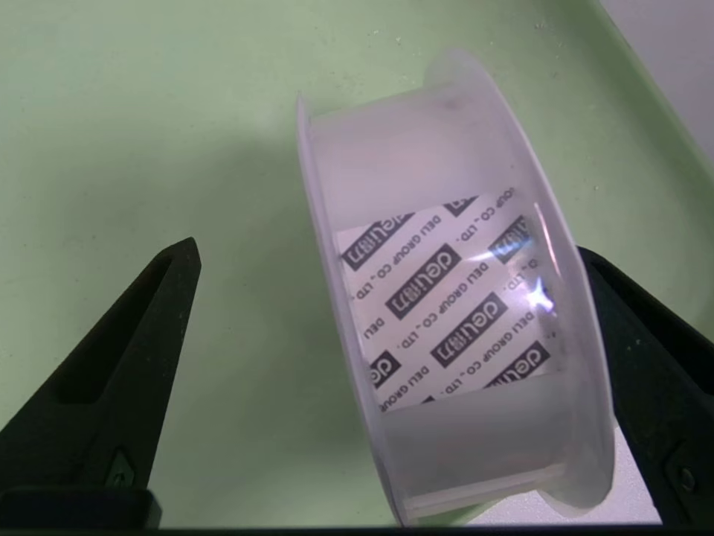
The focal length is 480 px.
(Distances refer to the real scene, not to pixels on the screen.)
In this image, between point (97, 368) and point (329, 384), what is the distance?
4.04 inches

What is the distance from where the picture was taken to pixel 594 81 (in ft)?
0.57

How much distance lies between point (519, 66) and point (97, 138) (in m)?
0.16

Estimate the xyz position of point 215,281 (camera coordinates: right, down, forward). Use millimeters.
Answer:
(-52, 5, 174)

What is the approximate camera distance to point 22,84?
0.17 meters

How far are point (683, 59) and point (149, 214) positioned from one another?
0.20m

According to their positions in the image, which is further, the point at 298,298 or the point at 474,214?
the point at 298,298

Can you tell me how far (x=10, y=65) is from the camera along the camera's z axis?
0.575 ft

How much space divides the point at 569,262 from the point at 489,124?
0.03m

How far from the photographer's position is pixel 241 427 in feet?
0.57

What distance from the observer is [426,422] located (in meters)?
0.08

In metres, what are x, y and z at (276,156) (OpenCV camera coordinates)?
(-0.029, -0.040, 0.174)

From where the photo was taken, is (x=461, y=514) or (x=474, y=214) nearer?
(x=474, y=214)

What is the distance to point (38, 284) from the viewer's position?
174 mm

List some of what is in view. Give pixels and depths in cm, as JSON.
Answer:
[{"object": "pale green tray", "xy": [13, 111], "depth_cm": 17.5}, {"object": "squat white tub", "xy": [453, 298], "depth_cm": 7.6}]

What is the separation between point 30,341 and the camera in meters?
0.17

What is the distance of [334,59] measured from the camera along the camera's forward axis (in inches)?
6.89
